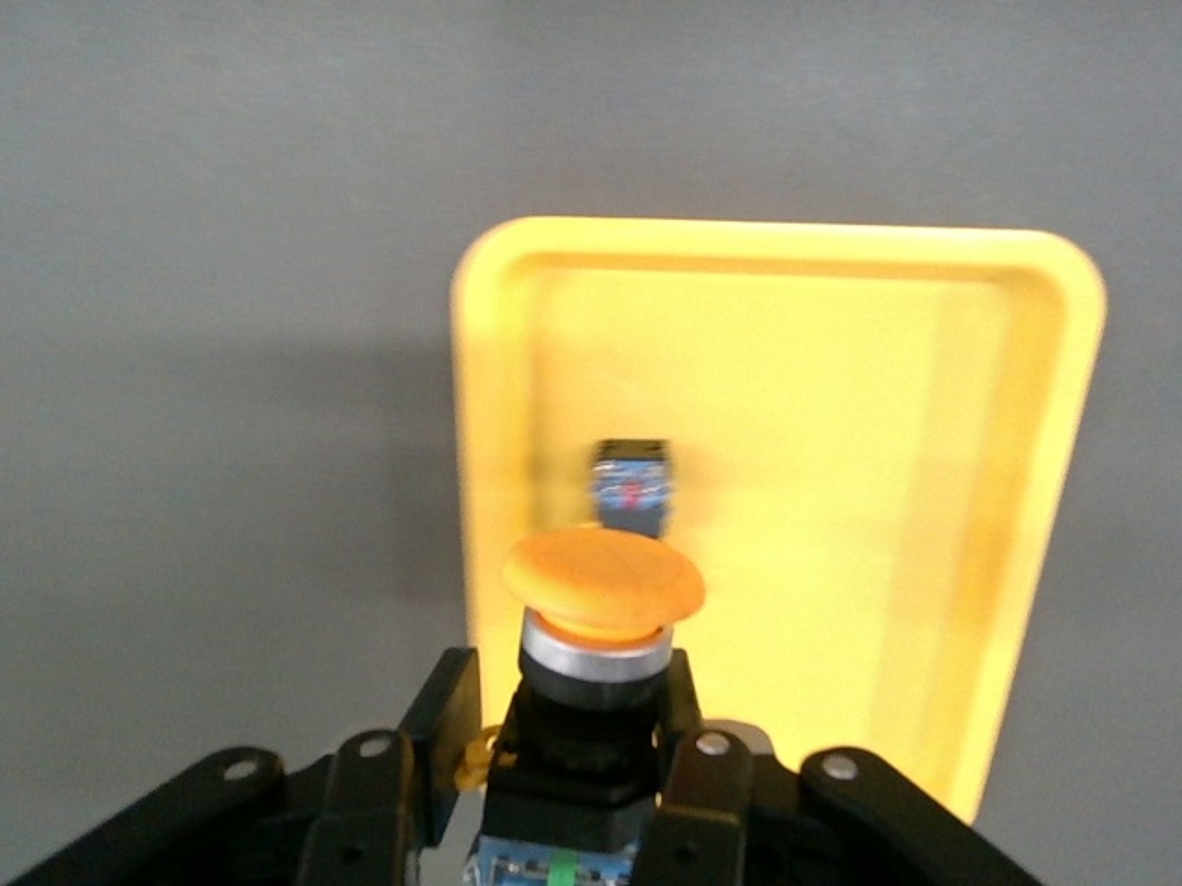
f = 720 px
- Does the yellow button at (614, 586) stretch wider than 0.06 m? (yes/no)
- no
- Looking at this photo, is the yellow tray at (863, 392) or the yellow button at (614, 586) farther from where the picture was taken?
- the yellow tray
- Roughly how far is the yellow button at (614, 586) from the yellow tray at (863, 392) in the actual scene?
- 0.243 m
